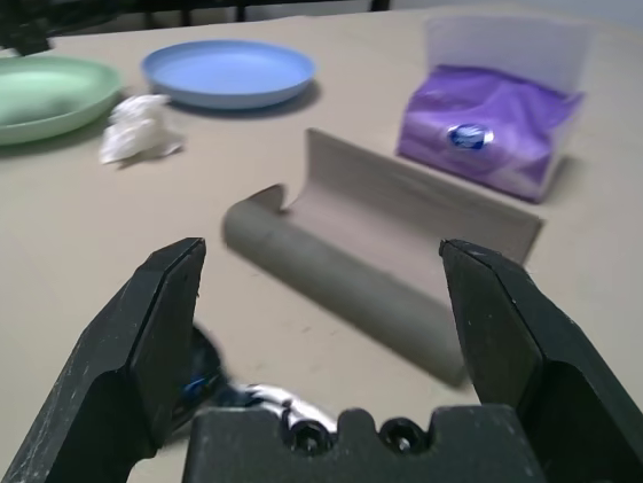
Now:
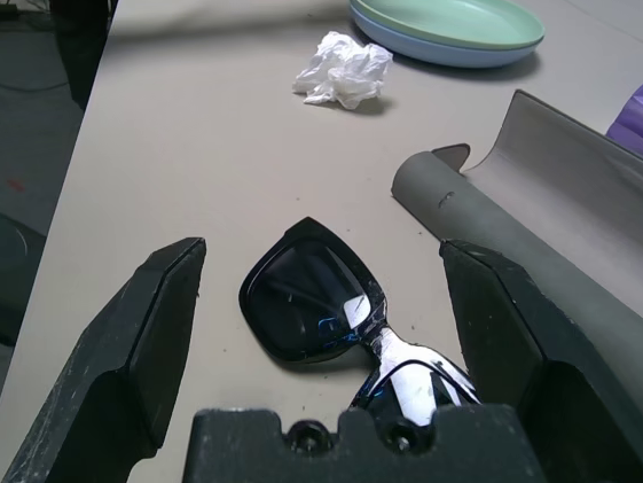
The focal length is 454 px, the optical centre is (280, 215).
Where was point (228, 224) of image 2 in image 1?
[63, 319]
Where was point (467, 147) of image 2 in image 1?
[279, 187]
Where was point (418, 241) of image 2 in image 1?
[253, 283]
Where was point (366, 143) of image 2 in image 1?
[194, 202]
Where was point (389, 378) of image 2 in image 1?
hidden
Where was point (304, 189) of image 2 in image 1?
[138, 262]
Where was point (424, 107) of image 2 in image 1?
[244, 155]
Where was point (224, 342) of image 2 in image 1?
hidden
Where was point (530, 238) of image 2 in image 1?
[341, 256]
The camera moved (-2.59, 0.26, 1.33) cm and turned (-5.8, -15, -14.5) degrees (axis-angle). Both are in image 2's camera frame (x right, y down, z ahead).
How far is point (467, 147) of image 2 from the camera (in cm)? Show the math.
Same point in image 1: (279, 187)
Lens distortion: small
Without the rotation = (279, 187) rotated by (5.8, 15, 14.5) degrees = (414, 155)
Disparity in x = 414 - 467 = -53 px
Pixels from centre = 414 - 280 = 134 px
Depth = (focal length · move right - pixels from centre · move ahead) / disparity = (454 · (-2.59) - 134 · 1.33) / (-53) = (-1175.86 - 178.22) / (-53) = -1354.08 / (-53) = 25.5 cm
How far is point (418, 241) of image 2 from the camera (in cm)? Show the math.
Same point in image 1: (253, 283)
Lens distortion: small
Without the rotation = (253, 283) rotated by (5.8, 15, 14.5) degrees = (361, 244)
Disparity in x = 361 - 418 = -57 px
Pixels from centre = 361 - 280 = 81 px
Depth = (focal length · move right - pixels from centre · move ahead) / disparity = (454 · (-2.59) - 81 · 1.33) / (-57) = (-1175.86 - 107.73) / (-57) = -1283.59 / (-57) = 22.5 cm
